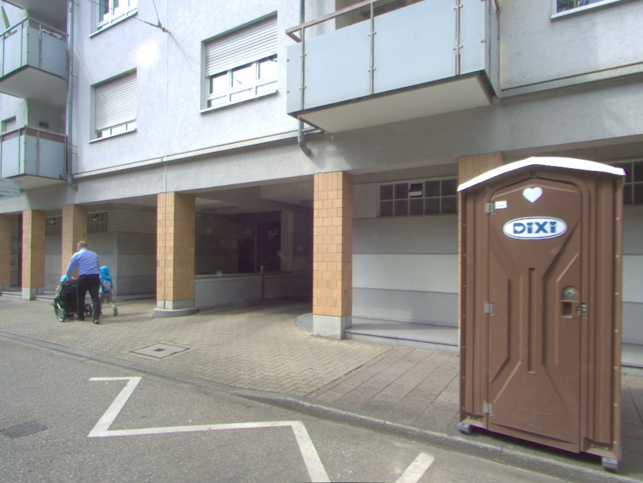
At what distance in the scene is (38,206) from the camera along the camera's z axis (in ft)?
42.7

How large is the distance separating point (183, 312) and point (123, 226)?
17.7 feet

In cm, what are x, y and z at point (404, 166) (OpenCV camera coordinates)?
(134, -116, 633)

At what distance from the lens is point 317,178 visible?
7.10 meters

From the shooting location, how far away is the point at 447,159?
19.2ft

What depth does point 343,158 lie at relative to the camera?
6.81 meters

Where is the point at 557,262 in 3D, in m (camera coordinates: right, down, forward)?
(1.77, 0.15, 2.88)

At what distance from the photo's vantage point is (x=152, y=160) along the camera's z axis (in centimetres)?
960

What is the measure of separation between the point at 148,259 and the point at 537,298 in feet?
43.2

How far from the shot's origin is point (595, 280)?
8.97ft

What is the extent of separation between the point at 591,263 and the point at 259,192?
387 inches

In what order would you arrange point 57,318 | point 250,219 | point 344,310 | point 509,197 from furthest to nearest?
1. point 250,219
2. point 57,318
3. point 344,310
4. point 509,197

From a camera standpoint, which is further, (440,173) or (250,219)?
(250,219)

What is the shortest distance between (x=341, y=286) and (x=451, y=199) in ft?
8.37

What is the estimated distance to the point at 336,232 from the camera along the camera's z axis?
270 inches

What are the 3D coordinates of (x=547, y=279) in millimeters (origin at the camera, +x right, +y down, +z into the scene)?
(1706, 277, 2894)

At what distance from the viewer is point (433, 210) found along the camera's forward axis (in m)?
7.31

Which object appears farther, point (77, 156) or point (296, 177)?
point (77, 156)

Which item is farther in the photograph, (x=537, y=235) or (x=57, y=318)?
(x=57, y=318)

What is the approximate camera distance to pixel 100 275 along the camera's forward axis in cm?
895

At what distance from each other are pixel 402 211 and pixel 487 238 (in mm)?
4499

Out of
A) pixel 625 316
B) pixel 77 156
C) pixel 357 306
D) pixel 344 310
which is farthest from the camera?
pixel 77 156

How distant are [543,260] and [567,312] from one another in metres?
0.39
